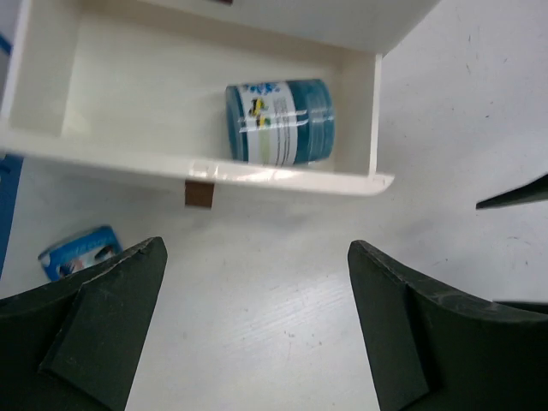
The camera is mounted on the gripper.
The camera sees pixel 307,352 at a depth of 36.0 centimeters.
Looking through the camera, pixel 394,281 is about 9.6 centimeters away.
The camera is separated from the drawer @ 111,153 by 20.2 centimeters.
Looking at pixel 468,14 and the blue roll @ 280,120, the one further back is pixel 468,14.
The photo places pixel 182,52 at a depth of 28.5 centimeters.
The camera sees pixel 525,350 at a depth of 4.9 centimeters.
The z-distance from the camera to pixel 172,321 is 33.8 centimeters.
